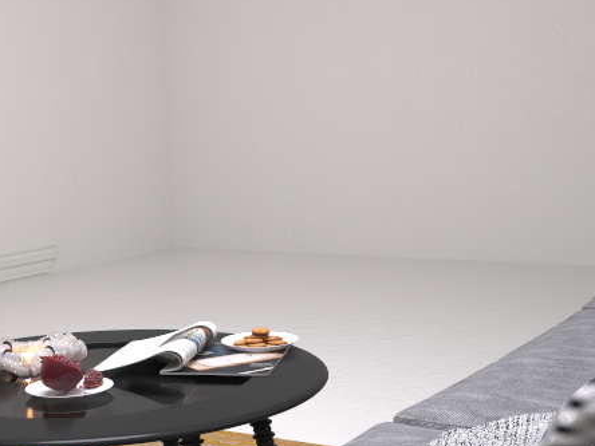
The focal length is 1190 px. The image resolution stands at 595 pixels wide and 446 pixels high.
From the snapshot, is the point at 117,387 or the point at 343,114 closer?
the point at 117,387

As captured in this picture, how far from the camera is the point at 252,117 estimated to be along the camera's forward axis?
774 centimetres

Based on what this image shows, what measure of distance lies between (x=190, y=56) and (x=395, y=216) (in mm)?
1814

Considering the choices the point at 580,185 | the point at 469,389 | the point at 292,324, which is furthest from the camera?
the point at 580,185

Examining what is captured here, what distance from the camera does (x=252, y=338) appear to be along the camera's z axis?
2574 millimetres

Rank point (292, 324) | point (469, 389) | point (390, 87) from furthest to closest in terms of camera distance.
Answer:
point (390, 87)
point (292, 324)
point (469, 389)

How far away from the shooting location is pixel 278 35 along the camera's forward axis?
758 centimetres

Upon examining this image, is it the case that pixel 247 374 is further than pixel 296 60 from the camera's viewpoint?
No

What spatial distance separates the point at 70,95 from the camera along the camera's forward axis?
23.6 ft

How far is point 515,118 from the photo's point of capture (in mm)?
6859

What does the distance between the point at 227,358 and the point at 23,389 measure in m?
0.43

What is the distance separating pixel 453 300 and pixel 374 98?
193 centimetres

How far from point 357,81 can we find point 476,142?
86 centimetres

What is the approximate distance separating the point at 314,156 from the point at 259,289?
1558mm

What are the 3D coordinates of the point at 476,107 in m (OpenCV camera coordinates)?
(1.04, -0.67, 6.97)

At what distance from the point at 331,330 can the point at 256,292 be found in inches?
43.4

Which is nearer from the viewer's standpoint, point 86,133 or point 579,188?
point 579,188

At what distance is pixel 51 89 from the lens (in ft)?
23.1

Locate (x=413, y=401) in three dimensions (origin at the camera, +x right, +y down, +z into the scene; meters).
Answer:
(0.37, 0.57, 3.90)

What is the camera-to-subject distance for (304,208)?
7620 millimetres

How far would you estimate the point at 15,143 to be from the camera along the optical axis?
6779 millimetres

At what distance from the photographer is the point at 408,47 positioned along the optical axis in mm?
7142

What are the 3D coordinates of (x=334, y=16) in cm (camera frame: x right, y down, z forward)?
(23, -129, 737)
